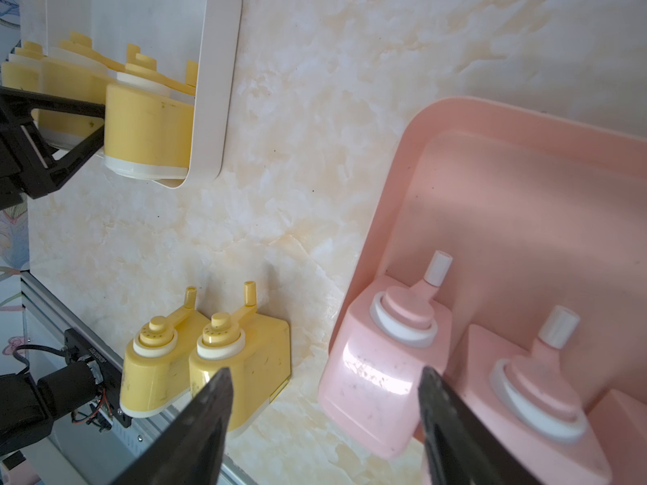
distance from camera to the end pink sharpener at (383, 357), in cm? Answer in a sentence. In this image, the depth of the end pink sharpener at (383, 357) is roughly 13.3 cm.
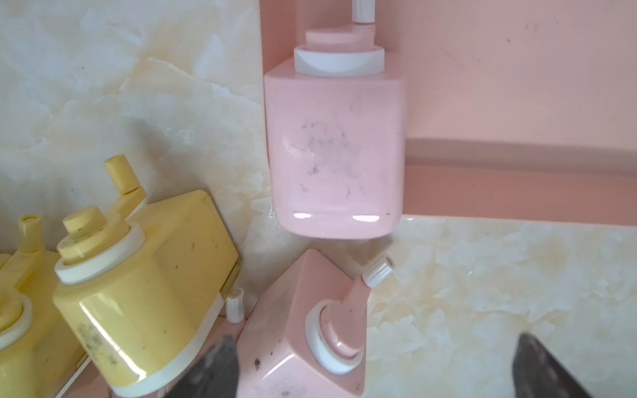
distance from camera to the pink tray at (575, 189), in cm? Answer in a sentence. In this image, the depth of the pink tray at (575, 189) is roughly 19.2 cm.
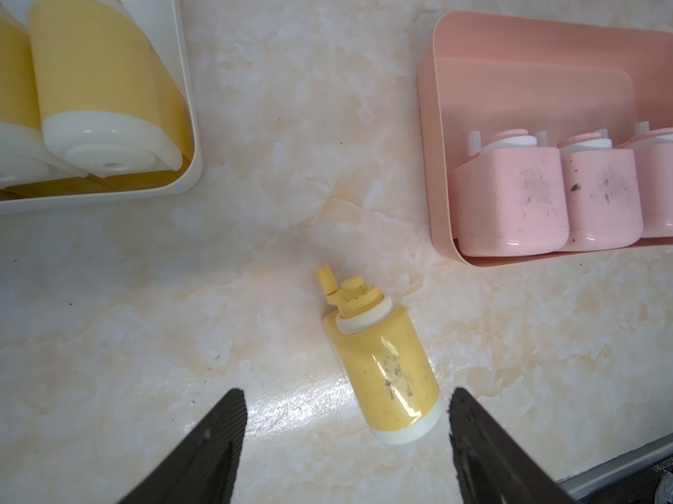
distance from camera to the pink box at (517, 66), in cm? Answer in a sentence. In this image, the depth of the pink box at (517, 66) is roughly 25.9 cm.
